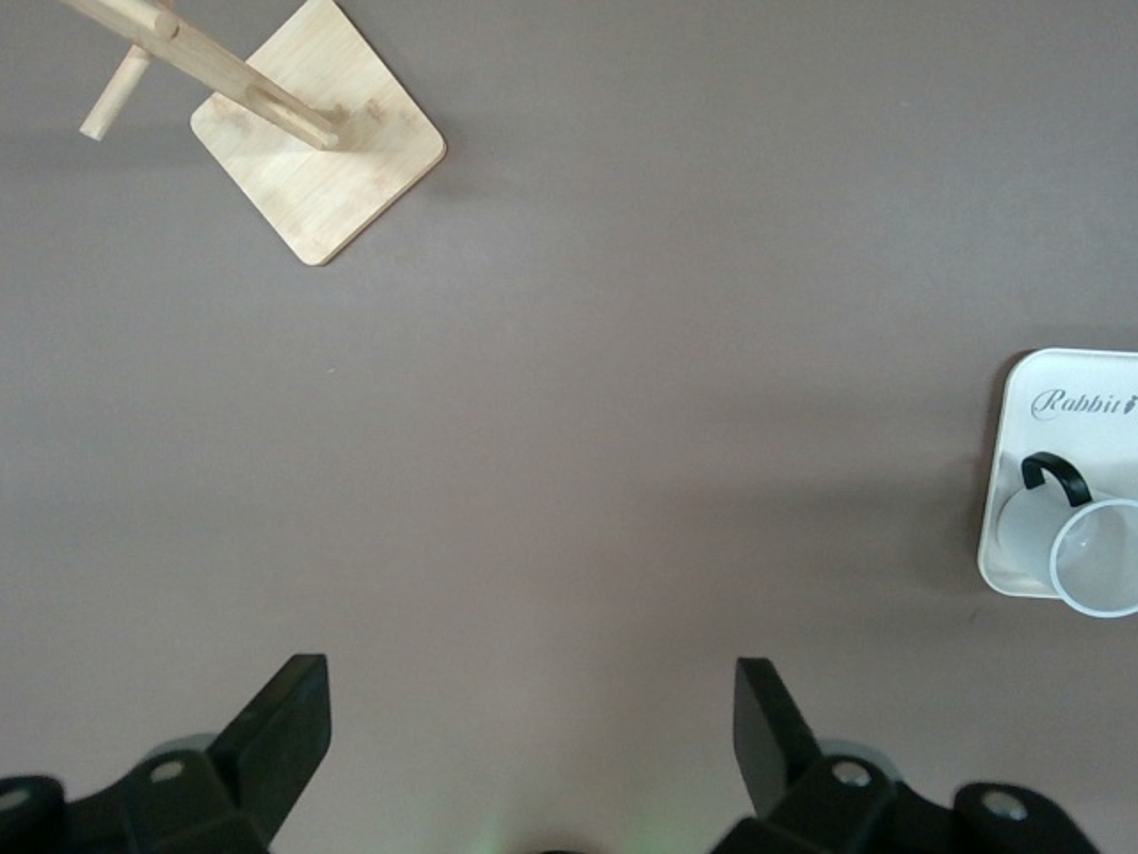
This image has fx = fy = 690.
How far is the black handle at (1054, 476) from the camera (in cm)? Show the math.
Actual size ≈ 6.1 cm
Edges: (1021, 463), (1089, 491)
Size in the image = √((1089 − 1021)² + (491 − 463)²) = 74 px
Distance = focal length × actual size ÷ size in the image = 690 × 6.1 ÷ 74 = 56.9 cm
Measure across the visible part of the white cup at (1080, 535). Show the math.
Actual size ≈ 8.1 cm
Edges: (1051, 587), (1103, 494)
Size in the image = √((1103 − 1051)² + (587 − 494)²) = 107 px
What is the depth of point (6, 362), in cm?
63.0
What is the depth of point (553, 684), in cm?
65.7
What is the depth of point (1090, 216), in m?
0.57
